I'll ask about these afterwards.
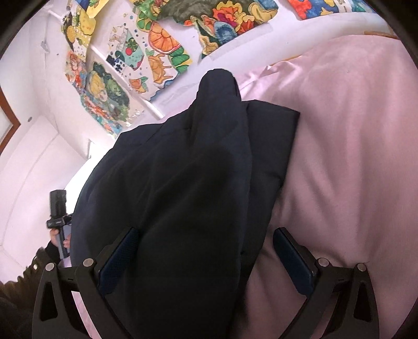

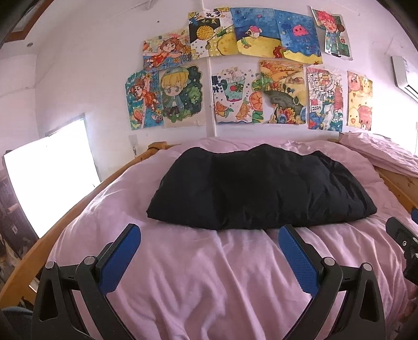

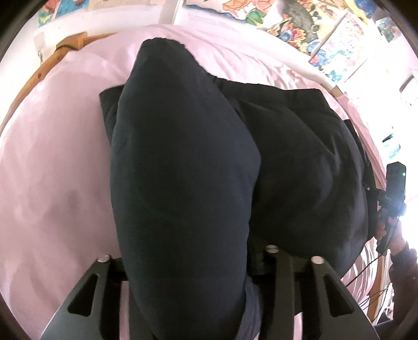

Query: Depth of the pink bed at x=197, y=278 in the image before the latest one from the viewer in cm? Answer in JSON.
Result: {"answer_cm": 16.7}
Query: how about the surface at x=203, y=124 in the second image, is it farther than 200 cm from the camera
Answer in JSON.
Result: {"answer": false}
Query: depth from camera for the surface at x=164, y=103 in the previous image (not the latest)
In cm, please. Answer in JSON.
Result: {"answer_cm": 85.1}
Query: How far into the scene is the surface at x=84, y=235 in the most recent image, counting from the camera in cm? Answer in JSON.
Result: {"answer_cm": 11.2}
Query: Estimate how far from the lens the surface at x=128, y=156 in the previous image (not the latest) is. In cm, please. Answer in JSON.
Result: {"answer_cm": 101.2}
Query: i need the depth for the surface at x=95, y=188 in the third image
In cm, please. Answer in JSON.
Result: {"answer_cm": 13.3}
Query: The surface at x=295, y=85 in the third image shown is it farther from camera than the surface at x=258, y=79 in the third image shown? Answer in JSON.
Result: {"answer": true}
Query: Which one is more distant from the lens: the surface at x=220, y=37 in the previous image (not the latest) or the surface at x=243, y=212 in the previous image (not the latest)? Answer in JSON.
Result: {"answer": "surface at x=220, y=37 in the previous image (not the latest)"}
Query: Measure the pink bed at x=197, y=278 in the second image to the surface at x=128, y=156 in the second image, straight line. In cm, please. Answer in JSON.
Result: {"answer_cm": 102.1}
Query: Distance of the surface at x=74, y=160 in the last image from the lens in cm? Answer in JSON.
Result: {"answer_cm": 12.4}
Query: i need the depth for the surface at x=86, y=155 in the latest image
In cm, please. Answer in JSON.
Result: {"answer_cm": 13.6}
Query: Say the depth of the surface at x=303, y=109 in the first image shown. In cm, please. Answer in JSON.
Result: {"answer_cm": 10.5}
